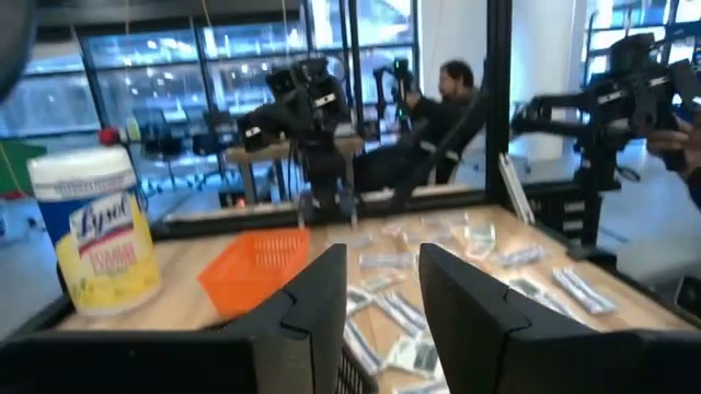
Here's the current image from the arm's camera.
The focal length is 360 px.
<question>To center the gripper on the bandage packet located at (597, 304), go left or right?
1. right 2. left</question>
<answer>1</answer>
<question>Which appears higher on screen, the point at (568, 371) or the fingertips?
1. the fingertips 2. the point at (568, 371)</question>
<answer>1</answer>
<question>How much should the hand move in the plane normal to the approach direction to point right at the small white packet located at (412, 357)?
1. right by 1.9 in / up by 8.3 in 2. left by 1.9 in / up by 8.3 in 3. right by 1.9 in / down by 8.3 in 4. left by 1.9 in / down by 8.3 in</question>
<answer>3</answer>
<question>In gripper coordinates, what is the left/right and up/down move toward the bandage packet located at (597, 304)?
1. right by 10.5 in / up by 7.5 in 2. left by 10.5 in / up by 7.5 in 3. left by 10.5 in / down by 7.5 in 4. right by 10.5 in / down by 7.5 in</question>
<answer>4</answer>
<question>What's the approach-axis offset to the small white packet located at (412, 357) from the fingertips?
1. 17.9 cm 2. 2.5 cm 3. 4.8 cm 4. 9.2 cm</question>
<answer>1</answer>
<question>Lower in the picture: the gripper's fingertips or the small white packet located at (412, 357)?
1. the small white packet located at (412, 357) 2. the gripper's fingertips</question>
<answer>1</answer>
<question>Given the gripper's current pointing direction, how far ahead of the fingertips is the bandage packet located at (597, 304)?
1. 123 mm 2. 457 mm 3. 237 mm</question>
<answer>3</answer>
